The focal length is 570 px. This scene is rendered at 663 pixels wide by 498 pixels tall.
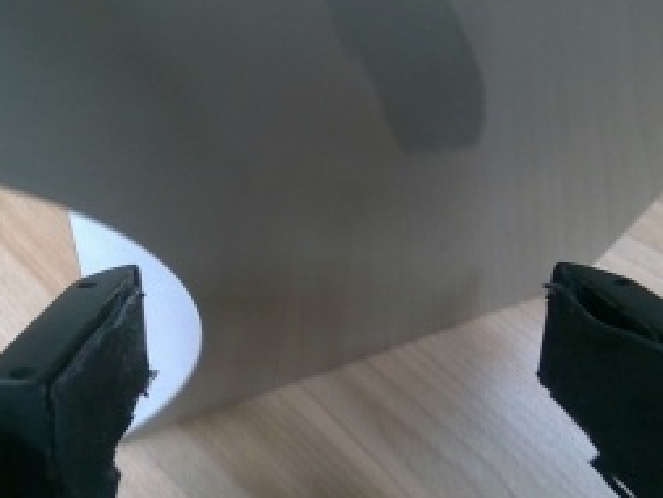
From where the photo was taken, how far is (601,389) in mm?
76

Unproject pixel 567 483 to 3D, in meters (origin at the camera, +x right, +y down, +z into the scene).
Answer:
(0.057, 0.058, 0.142)

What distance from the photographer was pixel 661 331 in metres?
0.071

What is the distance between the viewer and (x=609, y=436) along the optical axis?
7.5cm

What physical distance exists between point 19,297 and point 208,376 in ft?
0.218

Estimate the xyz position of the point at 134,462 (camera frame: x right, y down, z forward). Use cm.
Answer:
(-4.8, 5.2, 13.6)

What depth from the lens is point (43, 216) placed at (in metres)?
0.171

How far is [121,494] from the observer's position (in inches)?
5.18

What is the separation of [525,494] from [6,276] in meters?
0.152

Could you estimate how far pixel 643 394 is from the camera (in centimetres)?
7.0

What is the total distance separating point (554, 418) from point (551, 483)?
17 mm

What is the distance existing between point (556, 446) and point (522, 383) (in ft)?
0.057

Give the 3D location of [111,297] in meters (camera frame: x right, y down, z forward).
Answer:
(-0.031, 0.007, 0.078)

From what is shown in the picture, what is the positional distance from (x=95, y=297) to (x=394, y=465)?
92 mm

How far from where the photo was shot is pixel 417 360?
0.156m

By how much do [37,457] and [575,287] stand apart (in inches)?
2.92

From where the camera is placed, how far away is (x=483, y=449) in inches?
5.70

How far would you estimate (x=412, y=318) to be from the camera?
147 mm
